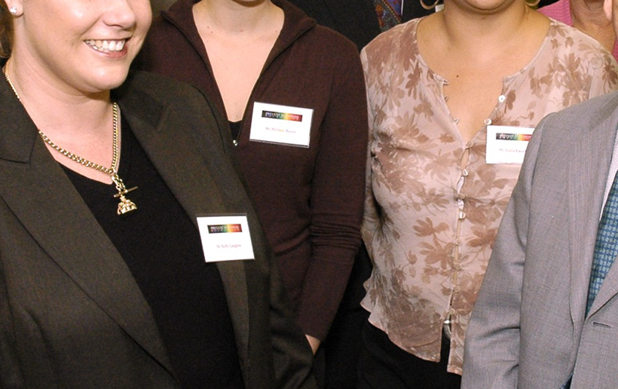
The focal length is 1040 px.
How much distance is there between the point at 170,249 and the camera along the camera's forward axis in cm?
166

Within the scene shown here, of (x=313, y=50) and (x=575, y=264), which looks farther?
(x=313, y=50)

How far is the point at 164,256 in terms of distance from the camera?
1649mm

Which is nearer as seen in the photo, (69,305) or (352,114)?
(69,305)

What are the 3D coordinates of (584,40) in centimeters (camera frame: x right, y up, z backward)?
(60, 34, -223)

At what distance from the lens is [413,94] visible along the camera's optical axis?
2.22 m

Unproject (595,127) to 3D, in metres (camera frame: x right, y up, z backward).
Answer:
(0.48, 0.11, -1.72)

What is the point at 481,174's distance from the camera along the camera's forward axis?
6.93 feet

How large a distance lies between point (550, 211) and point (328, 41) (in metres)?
0.77

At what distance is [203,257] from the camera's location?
1683 mm

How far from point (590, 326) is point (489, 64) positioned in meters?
0.77

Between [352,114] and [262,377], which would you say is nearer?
[262,377]

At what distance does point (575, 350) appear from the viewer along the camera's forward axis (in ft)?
5.43

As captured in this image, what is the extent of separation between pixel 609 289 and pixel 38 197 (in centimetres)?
86

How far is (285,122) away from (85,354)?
0.81 m

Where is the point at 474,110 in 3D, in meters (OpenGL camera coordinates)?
(0.35, 0.18, -2.17)

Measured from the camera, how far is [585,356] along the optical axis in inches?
63.1

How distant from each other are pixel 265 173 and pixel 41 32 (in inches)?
28.0

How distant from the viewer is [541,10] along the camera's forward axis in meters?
2.91

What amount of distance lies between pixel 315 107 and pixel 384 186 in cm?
23

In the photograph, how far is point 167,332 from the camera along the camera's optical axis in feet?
5.37
